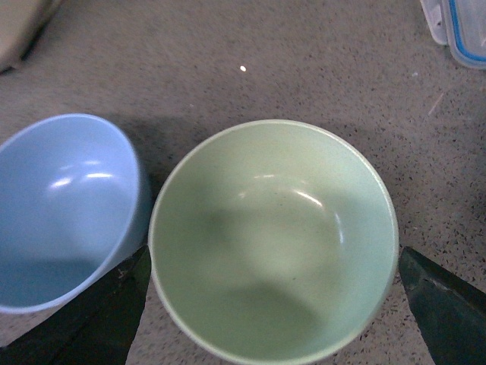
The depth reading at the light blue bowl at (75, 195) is 25.0 cm.
